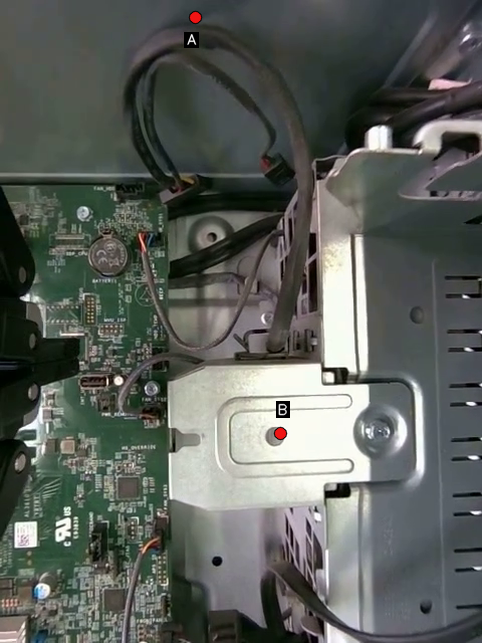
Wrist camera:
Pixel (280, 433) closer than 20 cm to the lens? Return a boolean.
True
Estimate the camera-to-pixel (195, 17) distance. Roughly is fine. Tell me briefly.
It's 11 cm away.
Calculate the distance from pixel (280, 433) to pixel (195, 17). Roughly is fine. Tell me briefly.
13 cm
